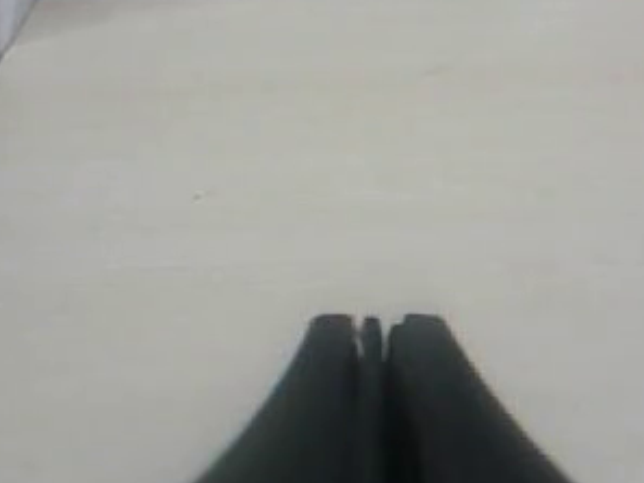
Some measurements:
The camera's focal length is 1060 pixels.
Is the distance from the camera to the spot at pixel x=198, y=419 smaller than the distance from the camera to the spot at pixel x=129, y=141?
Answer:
yes
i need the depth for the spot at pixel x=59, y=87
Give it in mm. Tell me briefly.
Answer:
Maybe 599 mm.
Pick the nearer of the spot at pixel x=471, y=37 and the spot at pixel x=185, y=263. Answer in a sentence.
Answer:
Pretty sure it's the spot at pixel x=185, y=263.
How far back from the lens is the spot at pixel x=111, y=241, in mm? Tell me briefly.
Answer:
Estimated at 476 mm.
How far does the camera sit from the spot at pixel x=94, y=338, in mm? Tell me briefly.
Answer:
About 426 mm.
